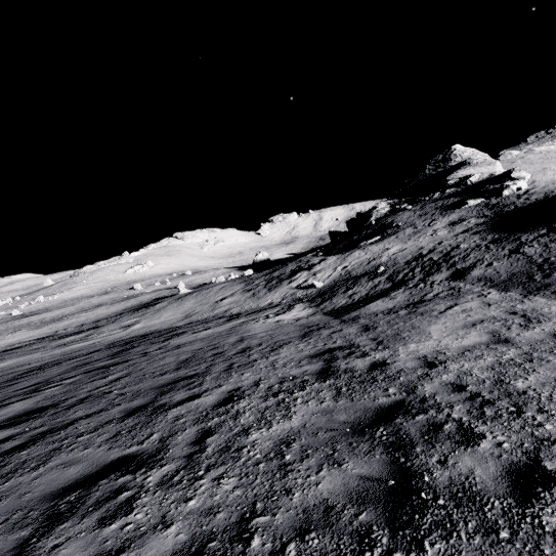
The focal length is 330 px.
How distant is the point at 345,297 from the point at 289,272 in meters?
12.6

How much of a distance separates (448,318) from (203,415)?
768 cm

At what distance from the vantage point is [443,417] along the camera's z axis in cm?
445

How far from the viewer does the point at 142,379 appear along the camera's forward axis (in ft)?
32.2

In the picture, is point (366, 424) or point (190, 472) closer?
point (190, 472)

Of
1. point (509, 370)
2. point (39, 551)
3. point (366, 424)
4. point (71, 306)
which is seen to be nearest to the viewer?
point (39, 551)

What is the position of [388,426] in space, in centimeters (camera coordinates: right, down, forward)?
(150, 202, 449)

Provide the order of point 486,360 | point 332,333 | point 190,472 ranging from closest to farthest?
point 190,472
point 486,360
point 332,333

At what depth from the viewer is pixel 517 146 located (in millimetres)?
67381

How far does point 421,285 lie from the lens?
52.9 feet

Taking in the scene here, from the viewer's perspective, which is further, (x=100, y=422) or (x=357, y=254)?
(x=357, y=254)

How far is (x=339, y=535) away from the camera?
2.82 m

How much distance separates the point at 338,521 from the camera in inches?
117

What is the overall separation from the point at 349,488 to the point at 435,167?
7412 centimetres

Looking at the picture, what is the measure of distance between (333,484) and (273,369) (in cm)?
466

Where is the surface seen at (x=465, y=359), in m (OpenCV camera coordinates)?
(3.75, 1.65, 6.62)

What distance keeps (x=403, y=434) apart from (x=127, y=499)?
349 centimetres

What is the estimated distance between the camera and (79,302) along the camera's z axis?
6993 centimetres

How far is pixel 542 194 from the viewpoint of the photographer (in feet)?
101

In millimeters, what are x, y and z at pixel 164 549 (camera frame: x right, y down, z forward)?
(-1054, 2513, 3044)

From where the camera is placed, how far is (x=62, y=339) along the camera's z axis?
29098 mm

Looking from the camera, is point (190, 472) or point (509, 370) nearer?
point (190, 472)

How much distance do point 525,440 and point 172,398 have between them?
6.35 metres
